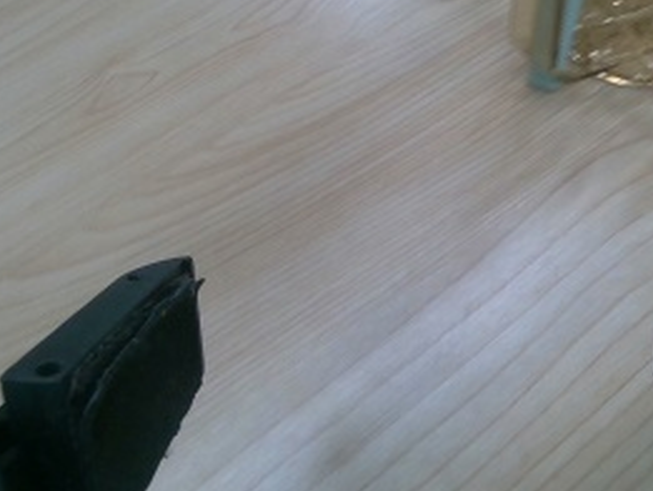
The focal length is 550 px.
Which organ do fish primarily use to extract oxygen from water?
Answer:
Fish primarily use their gills to extract oxygen from water.
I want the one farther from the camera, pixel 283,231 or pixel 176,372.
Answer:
pixel 283,231
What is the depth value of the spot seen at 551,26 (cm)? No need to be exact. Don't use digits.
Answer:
seventeen centimetres
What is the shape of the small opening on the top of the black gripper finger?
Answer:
Round
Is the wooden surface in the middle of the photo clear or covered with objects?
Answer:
Clear
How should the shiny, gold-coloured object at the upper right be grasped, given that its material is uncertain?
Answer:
Gently, with light pressure
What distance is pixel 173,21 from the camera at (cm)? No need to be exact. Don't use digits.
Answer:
twenty-five centimetres
